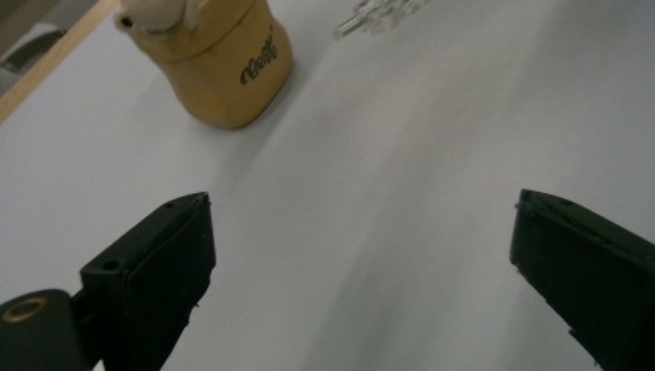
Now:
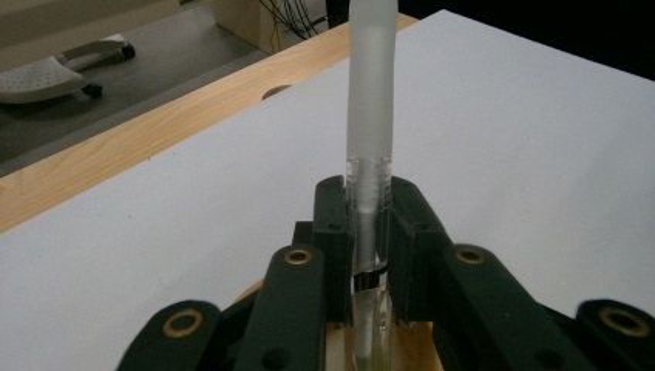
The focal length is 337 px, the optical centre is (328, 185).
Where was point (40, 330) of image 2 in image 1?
[69, 132]
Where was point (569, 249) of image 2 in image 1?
out of view
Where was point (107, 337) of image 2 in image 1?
[109, 118]
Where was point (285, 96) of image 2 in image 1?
out of view
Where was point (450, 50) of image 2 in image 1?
out of view
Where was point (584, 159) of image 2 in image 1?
out of view
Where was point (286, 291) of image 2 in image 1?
on the gripper
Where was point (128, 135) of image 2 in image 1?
[77, 35]
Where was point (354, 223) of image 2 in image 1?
moved
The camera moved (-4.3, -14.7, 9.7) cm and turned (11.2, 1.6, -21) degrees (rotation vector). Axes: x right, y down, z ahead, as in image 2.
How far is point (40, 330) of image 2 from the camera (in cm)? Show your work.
Match in image 1: (69, 132)
Lens distortion: small
With the camera's turn undone = (69, 132) rotated by (-11.2, -1.6, 21) degrees = (88, 107)
Disparity in y = 107 − 330 = -223 px
Pixels from centre = 107 − 185 = -78 px
Depth = (focal length × move down − pixels from centre × move ahead) ÷ disparity = (337 × (-14.7) − (-78) × 9.7) ÷ (-223) = (-4953.9 − (-756.6)) ÷ (-223) = -4197.3 ÷ (-223) = 18.8 cm
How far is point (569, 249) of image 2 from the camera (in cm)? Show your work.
Match in image 1: out of view, so can't triangulate
Depth by eye ≈ 20.7 cm
